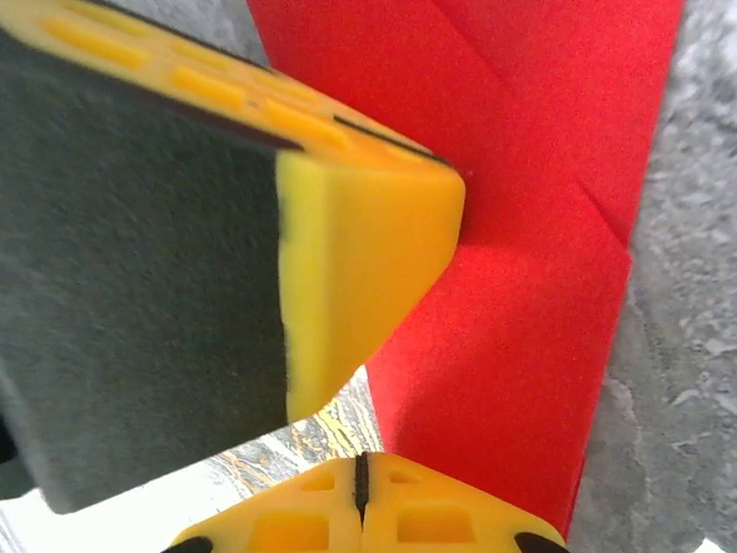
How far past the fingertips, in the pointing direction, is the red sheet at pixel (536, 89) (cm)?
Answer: 0.8 centimetres
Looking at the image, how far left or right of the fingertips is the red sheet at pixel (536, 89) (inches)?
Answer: 1.0 inches right
